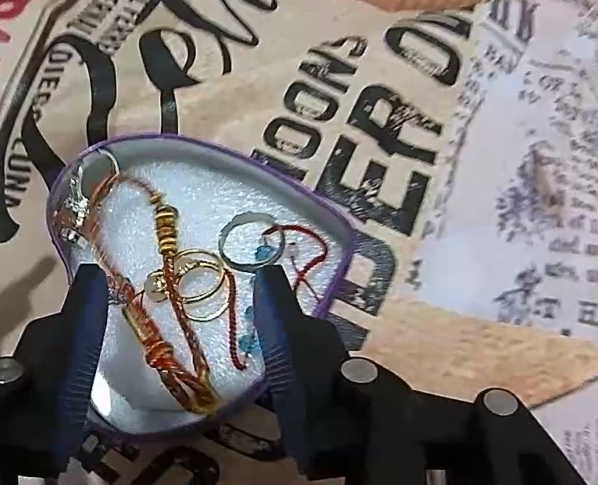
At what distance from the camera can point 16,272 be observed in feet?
0.548

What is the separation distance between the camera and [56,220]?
5.83 inches

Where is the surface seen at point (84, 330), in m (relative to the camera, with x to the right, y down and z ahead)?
(-0.043, 0.020, 0.093)

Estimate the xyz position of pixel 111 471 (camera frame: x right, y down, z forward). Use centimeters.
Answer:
(-5.8, 8.1, 14.3)

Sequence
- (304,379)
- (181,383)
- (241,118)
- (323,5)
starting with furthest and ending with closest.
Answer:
(323,5) > (241,118) > (181,383) > (304,379)

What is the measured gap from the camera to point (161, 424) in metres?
0.128

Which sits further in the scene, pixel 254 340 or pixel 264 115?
pixel 264 115

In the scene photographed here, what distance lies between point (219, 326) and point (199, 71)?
0.123 metres

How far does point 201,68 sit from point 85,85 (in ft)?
0.178

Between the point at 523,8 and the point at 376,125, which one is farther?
the point at 523,8

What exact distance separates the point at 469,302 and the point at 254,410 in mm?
86

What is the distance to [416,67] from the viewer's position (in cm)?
21.0

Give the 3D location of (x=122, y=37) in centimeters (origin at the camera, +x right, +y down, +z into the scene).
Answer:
(-8.5, -10.1, 21.0)

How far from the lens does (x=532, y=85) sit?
0.228 m

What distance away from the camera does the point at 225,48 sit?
21.9 cm

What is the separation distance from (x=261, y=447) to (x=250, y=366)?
31mm

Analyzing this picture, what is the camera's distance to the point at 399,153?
195mm

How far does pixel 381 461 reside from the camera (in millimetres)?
68

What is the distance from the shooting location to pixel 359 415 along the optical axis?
82 mm

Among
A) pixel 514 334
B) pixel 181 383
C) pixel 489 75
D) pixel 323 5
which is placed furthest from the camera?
pixel 323 5

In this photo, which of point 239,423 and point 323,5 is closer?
point 239,423

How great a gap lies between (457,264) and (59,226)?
0.146 m
